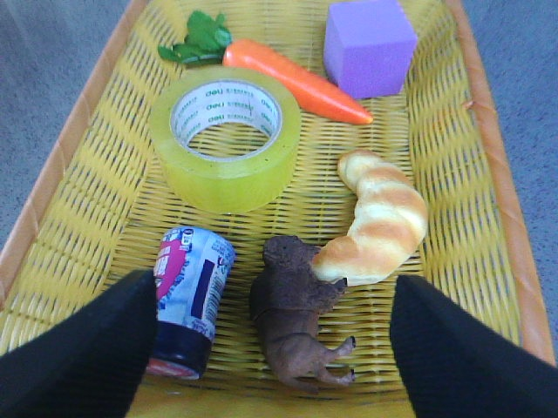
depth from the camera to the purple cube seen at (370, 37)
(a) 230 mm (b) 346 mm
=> (b)
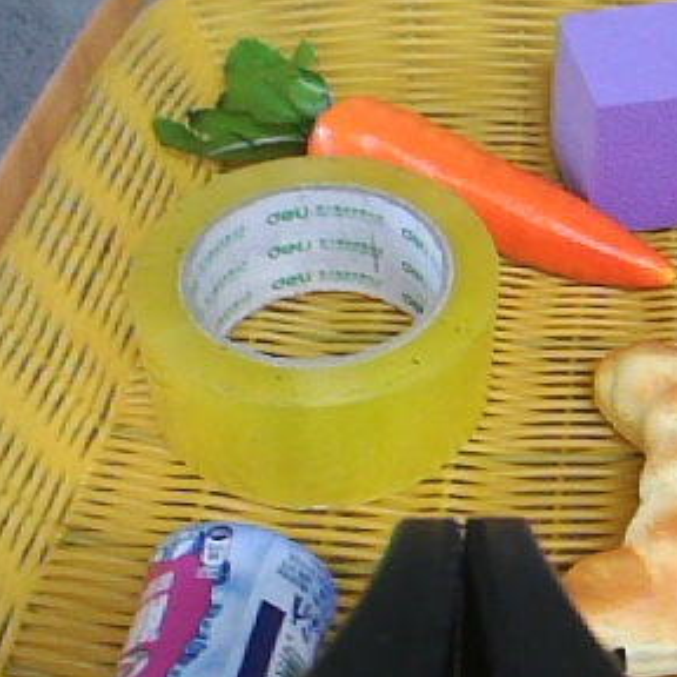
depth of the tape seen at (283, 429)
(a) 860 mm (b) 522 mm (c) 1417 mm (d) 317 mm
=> (d)
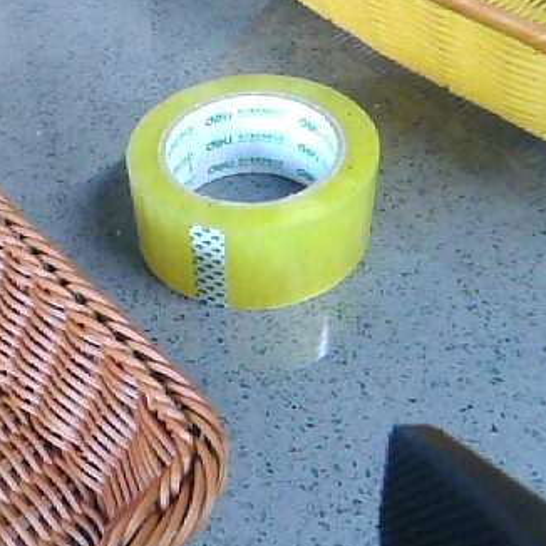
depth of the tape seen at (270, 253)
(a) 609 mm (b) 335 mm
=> (b)
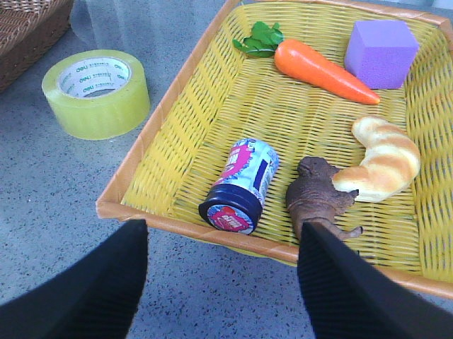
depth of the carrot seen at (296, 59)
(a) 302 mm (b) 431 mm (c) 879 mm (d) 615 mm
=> (b)
